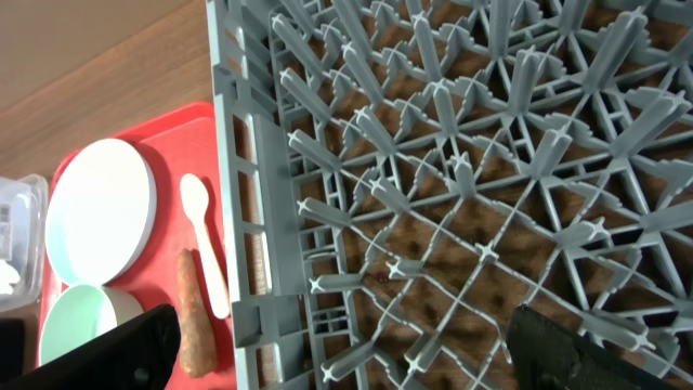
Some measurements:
> Need depth of the spot at [396, 230] from the camera.
Options: 0.295m | 0.152m
0.295m
> From this vantage point, how far off is the spot at [260, 122]?
Options: 0.586m | 0.312m | 0.166m | 0.089m
0.312m
> Estimate the distance that separates the spot at [211, 371] and the spot at [260, 122].
Options: 0.096m | 0.062m | 0.234m | 0.150m
0.234m
> Guess how far the spot at [473, 83] is from the lens.
Options: 0.184m | 0.272m
0.272m
> Estimate the true distance between the spot at [345, 254] and the spot at [473, 83].
Options: 0.173m | 0.265m | 0.073m | 0.113m
0.173m
> Give me the depth of the spot at [655, 334].
Options: 0.058m | 0.214m | 0.111m
0.214m
> Can you estimate how far the spot at [396, 230] is from the spot at [655, 334]?
Options: 0.177m | 0.310m
0.177m
> Which has the larger distance to the camera, the spot at [211, 371] or the spot at [21, 65]?
Options: the spot at [21, 65] | the spot at [211, 371]
the spot at [21, 65]
